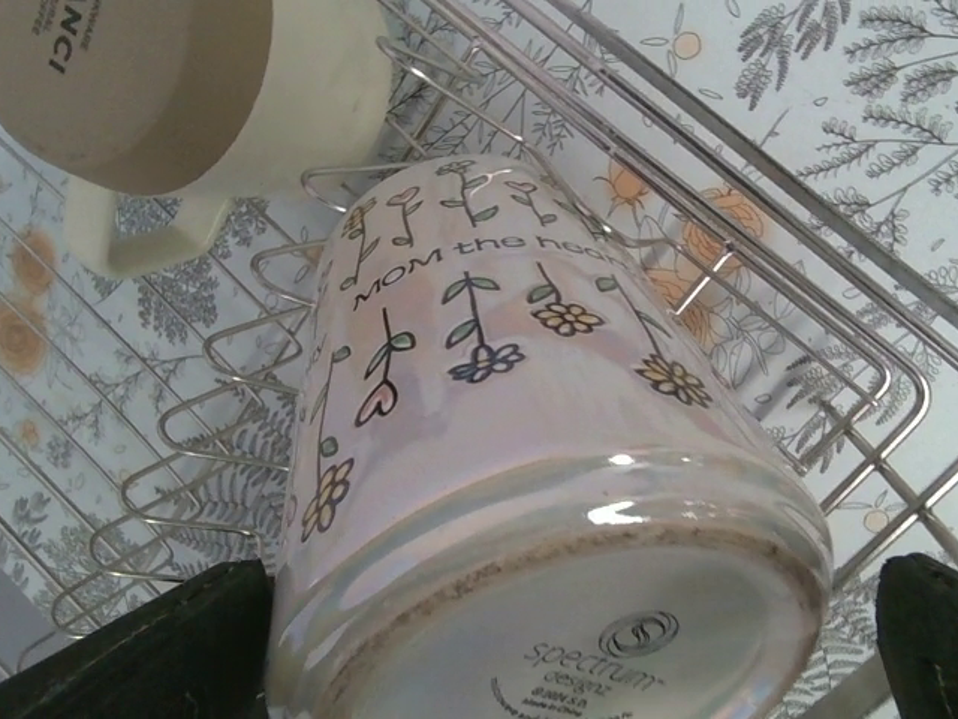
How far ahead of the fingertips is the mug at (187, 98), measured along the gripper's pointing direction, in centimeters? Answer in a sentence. Along the gripper's pointing direction, the mug at (187, 98) lies ahead of the fingertips by 9.7 cm.
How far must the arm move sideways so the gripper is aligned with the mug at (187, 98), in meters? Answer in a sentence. With respect to the gripper tips, the lateral displacement of the mug at (187, 98) is 0.094 m left.
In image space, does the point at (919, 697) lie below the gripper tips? Yes.
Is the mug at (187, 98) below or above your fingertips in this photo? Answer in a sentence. In the photo, the mug at (187, 98) is above the fingertips.
